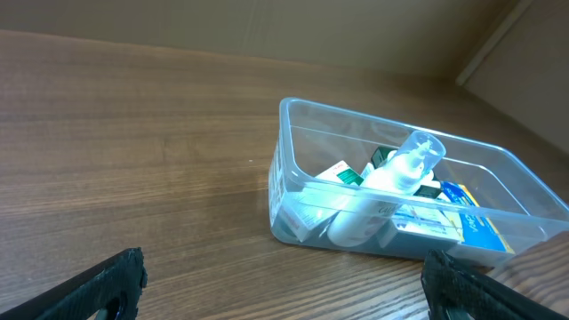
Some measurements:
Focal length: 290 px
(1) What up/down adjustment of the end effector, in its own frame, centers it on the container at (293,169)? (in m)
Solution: down by 0.036 metres
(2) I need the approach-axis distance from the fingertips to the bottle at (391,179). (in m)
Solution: 0.156 metres
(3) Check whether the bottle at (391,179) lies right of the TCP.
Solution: yes
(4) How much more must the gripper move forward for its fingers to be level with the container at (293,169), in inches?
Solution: 5.3 inches
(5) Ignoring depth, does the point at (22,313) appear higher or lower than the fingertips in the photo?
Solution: lower
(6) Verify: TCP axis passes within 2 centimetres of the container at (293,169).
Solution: no
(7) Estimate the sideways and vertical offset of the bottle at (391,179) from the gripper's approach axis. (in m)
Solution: right by 0.096 metres, then down by 0.057 metres
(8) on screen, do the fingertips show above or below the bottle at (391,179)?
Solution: below
